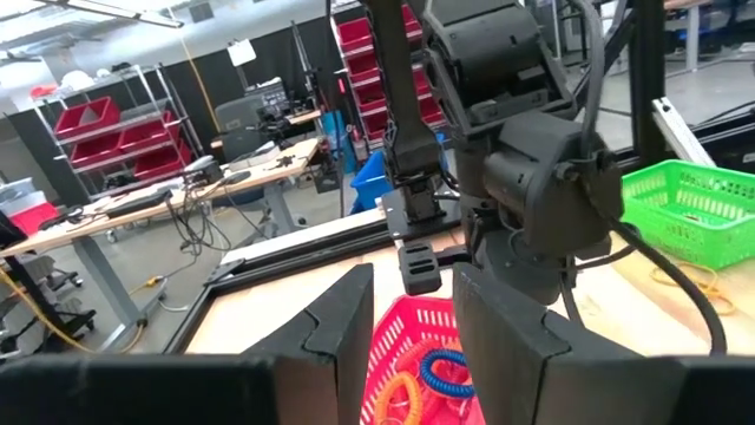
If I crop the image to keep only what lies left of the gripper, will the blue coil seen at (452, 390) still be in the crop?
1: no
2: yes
1
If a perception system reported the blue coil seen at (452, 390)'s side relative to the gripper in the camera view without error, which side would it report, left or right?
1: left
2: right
2
